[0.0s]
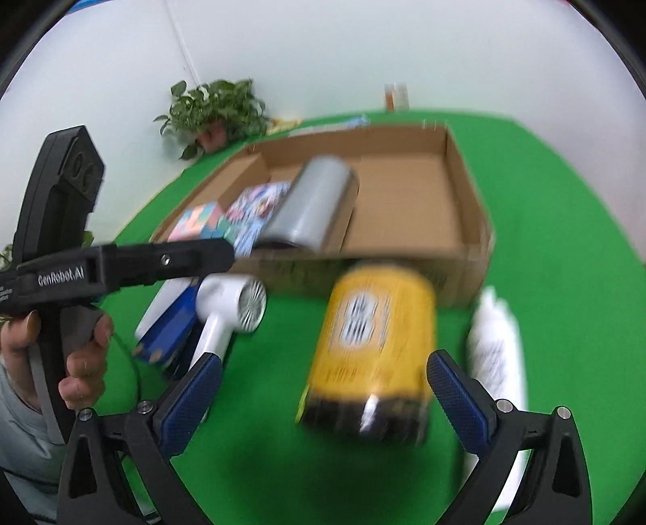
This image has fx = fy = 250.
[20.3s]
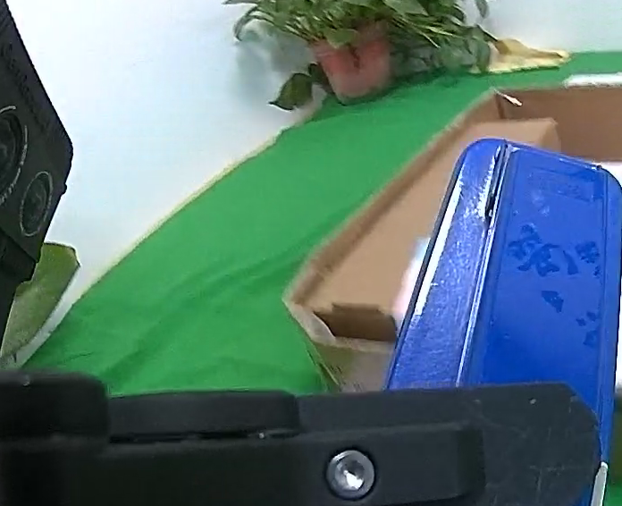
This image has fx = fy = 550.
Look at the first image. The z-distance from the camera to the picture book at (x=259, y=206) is three hundred ninety-two millimetres.
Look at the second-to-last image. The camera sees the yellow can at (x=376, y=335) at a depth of one hundred fifty-seven millimetres.
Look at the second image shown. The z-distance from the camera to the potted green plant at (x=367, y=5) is nine hundred seventy-four millimetres.
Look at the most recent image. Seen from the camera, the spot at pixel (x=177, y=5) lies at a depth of nine hundred eighteen millimetres.
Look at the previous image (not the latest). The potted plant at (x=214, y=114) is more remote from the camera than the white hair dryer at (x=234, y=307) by five hundred seventy-four millimetres.
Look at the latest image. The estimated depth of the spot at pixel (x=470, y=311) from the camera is one hundred twenty millimetres.
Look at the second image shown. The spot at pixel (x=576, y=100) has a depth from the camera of four hundred eighty-one millimetres.
